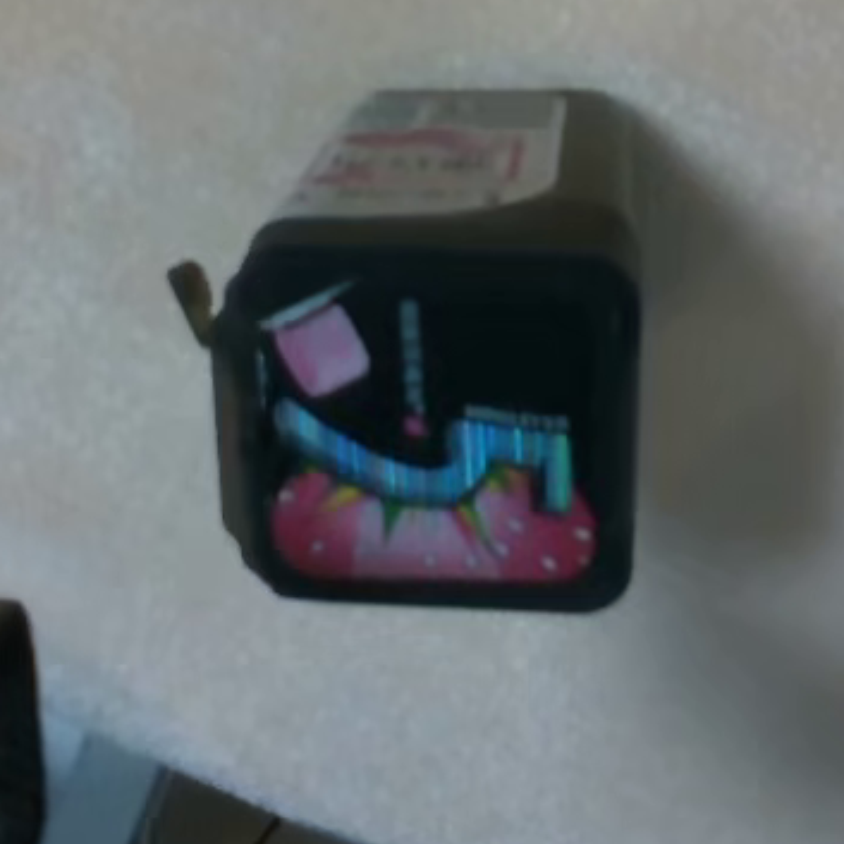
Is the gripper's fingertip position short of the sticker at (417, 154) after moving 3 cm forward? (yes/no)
yes

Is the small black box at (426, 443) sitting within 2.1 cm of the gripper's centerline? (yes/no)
yes

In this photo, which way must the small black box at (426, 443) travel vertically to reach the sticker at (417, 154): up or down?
up

